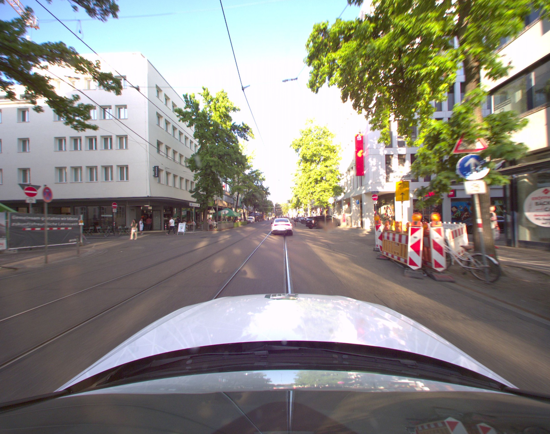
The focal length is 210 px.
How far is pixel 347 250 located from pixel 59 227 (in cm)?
1643

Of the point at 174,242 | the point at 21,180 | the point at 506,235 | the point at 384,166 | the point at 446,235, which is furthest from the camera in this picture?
the point at 21,180

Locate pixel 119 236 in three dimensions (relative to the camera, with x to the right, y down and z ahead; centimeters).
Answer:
(-1507, 195, 1945)

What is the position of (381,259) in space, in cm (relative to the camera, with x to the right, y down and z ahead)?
(372, 156, 745)

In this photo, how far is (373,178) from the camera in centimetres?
2053

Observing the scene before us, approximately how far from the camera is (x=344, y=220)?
27.3m

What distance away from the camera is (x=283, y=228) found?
16.4m

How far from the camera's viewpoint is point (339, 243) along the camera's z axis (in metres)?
11.6

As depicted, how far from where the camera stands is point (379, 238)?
7.97m

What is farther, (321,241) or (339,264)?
(321,241)

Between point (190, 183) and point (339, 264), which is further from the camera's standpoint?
point (190, 183)

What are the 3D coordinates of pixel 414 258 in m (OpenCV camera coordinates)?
(3.56, 1.11, 5.42)

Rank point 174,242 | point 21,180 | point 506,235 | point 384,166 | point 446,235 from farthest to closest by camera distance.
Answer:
point 21,180, point 384,166, point 174,242, point 506,235, point 446,235

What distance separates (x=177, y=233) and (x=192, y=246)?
9.76 metres

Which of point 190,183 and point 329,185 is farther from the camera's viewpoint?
point 190,183

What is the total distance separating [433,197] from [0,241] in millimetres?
17966

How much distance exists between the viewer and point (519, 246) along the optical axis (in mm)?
8221

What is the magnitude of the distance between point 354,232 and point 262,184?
40.6 meters

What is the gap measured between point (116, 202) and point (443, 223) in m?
27.3

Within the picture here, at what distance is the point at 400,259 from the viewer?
6.16 meters

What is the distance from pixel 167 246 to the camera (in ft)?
39.1

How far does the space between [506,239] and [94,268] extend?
15.8 metres

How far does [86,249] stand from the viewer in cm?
1132
